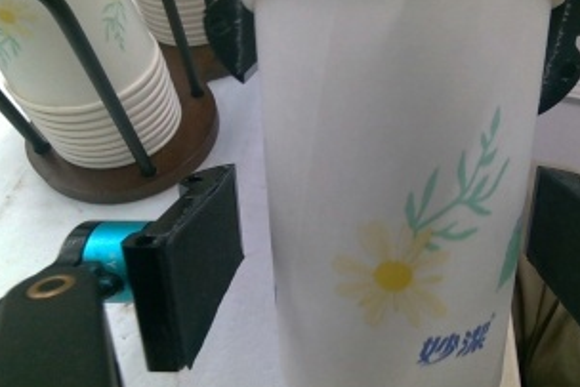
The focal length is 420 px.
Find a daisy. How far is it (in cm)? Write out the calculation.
Location: (390, 283)
Opposite edges: (336, 272), (439, 275)
Size in pixels = sqrt((439 - 336)^2 + (275 - 272)^2) = 103 px
Physical size ≈ 1.6 cm
Distance from the camera = focal length * physical size / size in pixels = 420 * 1.6 / 103 = 6.5 cm
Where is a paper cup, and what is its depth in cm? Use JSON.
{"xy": [401, 39], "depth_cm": 5.6}
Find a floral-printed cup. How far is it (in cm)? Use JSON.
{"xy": [14, 23], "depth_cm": 15.9}
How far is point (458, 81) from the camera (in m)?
0.056
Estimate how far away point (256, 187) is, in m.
0.241
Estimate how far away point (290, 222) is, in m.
0.068
